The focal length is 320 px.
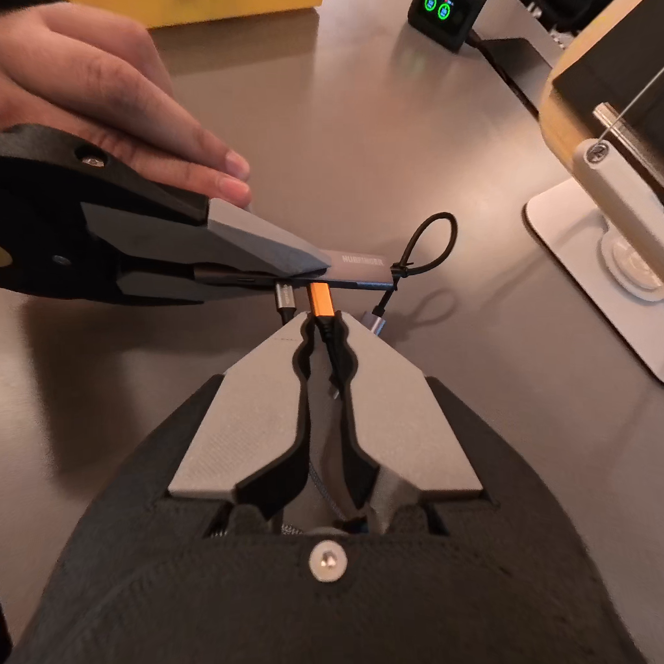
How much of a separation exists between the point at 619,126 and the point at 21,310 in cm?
39.5

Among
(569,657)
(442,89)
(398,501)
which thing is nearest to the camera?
(569,657)

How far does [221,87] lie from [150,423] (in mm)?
284

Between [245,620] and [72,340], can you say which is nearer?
[245,620]

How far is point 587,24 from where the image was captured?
155.8 cm

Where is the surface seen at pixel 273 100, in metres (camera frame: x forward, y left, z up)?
(0.294, 0.053, 0.207)

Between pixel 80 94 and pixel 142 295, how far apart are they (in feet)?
0.27

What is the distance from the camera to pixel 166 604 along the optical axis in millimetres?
43

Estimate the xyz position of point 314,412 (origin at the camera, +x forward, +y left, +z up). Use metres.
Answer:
(0.200, 0.012, -0.052)

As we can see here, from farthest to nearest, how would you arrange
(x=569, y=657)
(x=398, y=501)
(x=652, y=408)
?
(x=652, y=408)
(x=398, y=501)
(x=569, y=657)

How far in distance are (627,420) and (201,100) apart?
17.49 inches

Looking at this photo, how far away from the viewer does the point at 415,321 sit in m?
0.25

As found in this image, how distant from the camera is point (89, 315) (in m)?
0.19

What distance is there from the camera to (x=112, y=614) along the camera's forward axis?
4.2cm

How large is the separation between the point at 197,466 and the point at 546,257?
358mm

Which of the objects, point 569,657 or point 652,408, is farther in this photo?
point 652,408

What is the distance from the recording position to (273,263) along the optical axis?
14.5cm

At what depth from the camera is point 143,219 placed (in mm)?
116

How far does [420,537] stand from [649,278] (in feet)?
1.36

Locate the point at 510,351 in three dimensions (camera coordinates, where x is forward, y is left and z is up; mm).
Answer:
(260, -145, -17)

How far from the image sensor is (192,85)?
0.27 metres

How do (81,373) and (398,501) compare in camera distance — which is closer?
(398,501)

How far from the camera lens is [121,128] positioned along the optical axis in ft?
0.40
